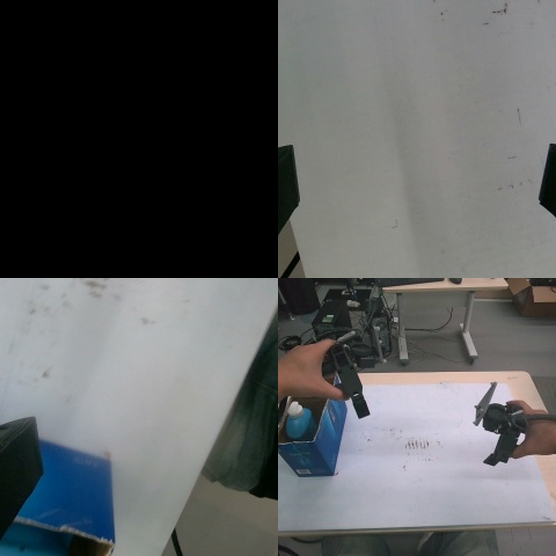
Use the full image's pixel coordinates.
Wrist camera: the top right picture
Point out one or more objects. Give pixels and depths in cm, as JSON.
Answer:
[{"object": "bare white sheet", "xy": [410, 116], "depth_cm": 23.7}]

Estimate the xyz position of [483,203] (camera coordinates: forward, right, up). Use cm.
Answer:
(24.9, 6.4, -6.2)

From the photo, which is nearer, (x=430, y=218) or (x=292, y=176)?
(x=292, y=176)

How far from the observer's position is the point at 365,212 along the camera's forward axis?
0.241 meters

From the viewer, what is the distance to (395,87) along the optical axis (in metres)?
0.234

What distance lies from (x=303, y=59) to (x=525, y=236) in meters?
0.272

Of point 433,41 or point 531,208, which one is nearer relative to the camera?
point 433,41

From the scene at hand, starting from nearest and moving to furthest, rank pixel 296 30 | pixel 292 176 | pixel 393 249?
pixel 292 176 → pixel 296 30 → pixel 393 249

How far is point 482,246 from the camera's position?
0.828 feet

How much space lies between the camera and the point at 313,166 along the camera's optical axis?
0.767ft

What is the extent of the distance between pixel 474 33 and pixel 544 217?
0.188 metres

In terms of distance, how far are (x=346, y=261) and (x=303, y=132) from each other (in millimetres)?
133

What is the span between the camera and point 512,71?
0.241m

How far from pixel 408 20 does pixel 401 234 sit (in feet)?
0.666

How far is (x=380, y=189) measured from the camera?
24.0 centimetres

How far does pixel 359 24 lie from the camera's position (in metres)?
0.227

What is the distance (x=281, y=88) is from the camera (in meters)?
0.226

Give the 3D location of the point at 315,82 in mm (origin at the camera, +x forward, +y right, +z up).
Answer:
(228, -95, 53)
